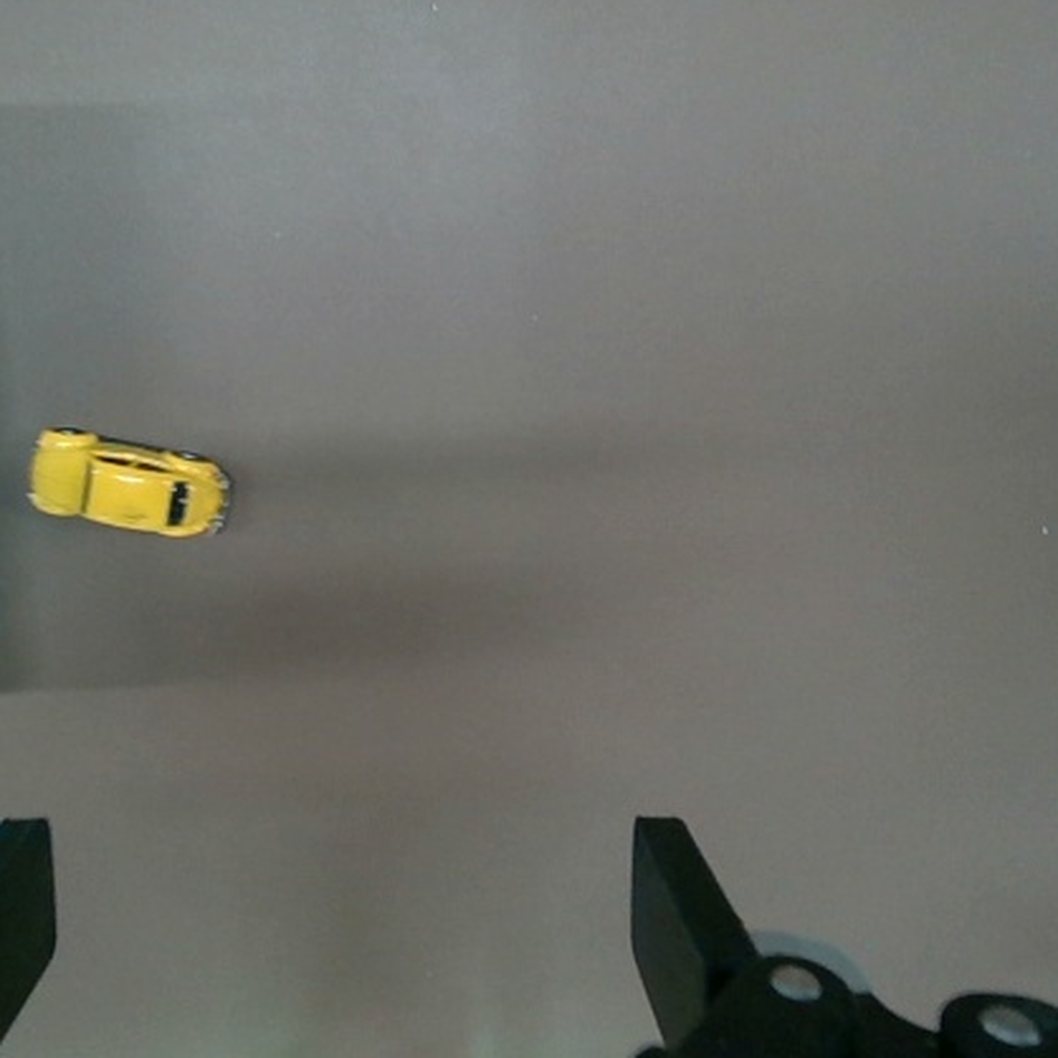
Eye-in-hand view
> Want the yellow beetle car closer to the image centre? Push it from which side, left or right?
left
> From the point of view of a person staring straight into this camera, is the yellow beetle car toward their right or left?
right
